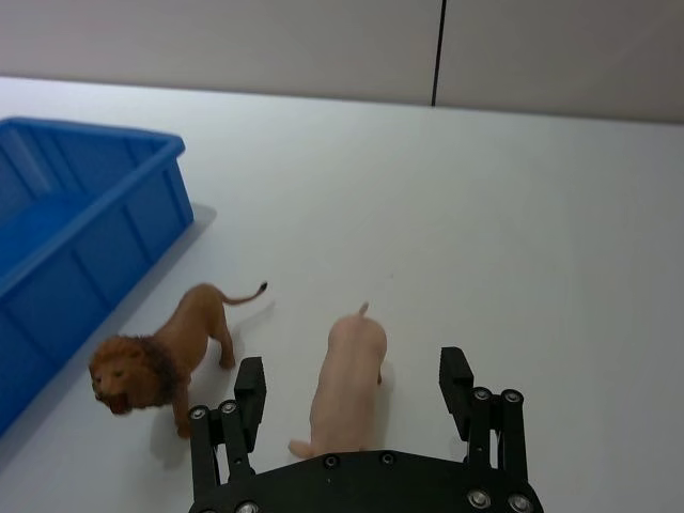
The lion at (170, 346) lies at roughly 19.8cm from the camera.
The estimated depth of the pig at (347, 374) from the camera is 19.9cm.
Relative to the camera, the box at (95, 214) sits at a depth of 24.8cm.
